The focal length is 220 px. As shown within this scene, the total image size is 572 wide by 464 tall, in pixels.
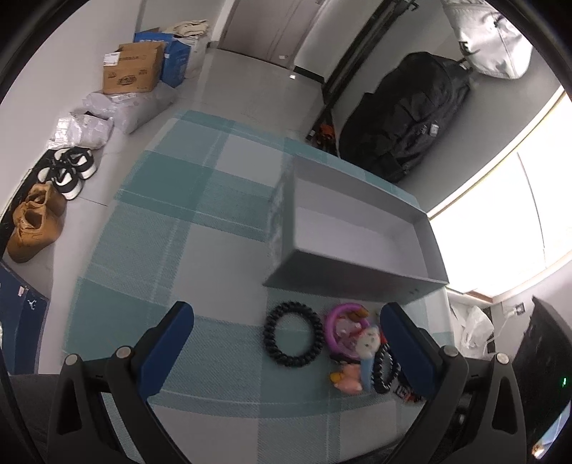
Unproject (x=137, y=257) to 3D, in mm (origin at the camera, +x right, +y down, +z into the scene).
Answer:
(-114, 11, 141)

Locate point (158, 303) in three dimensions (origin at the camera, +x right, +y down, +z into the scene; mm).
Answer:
(-90, 43, 134)

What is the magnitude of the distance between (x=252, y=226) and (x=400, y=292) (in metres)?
0.154

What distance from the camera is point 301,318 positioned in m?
0.174

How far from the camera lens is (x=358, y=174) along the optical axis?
0.328m

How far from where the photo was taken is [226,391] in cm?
12.3

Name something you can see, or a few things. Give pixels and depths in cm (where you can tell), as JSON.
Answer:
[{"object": "black backpack", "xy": [408, 118], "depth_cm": 38.8}, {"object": "box", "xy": [358, 232], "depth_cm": 25.2}, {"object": "black coil tie", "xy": [293, 334]}]

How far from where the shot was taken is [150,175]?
0.583ft

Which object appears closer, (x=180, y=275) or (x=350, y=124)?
(x=180, y=275)

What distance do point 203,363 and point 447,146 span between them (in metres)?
0.619

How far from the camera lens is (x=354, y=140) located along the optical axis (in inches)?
21.42

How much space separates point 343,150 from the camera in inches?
23.52

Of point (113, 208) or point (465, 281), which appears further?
point (465, 281)

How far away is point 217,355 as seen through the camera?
0.441ft

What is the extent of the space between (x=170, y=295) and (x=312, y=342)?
0.383ft

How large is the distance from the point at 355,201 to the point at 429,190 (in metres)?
0.373

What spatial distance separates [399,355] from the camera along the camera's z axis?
7.9 centimetres

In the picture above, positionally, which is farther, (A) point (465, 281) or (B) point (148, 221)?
(A) point (465, 281)
